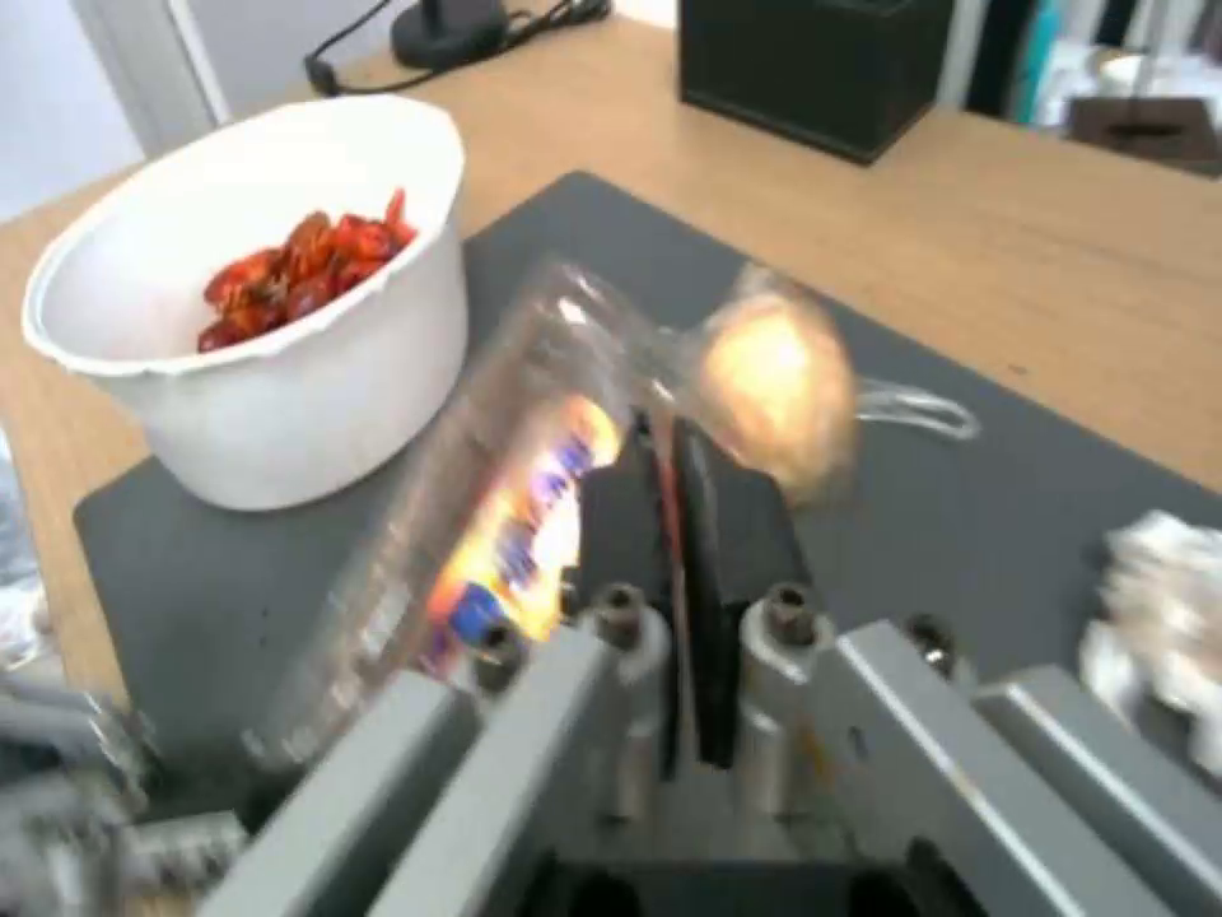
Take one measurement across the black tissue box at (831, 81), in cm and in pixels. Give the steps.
True span: about 21.7 cm
Edge pixels: (680, 81), (937, 81)
Span in pixels = 937 - 680 = 257 px
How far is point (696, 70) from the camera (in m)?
0.560
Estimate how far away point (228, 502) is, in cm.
33.8
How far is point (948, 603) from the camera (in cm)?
26.5
